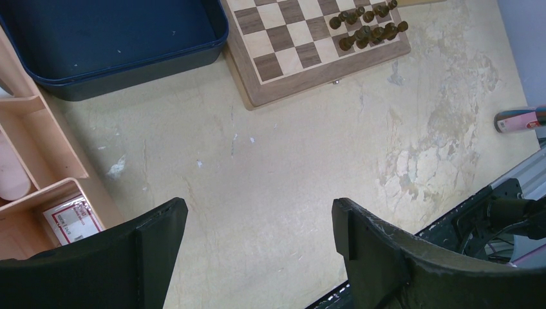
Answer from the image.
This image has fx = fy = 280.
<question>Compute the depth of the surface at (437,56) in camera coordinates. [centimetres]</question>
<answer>49.7cm</answer>
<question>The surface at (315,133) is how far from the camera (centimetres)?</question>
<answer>38.6cm</answer>
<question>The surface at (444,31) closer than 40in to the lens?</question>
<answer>yes</answer>
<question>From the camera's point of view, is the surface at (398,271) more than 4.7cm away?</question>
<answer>yes</answer>
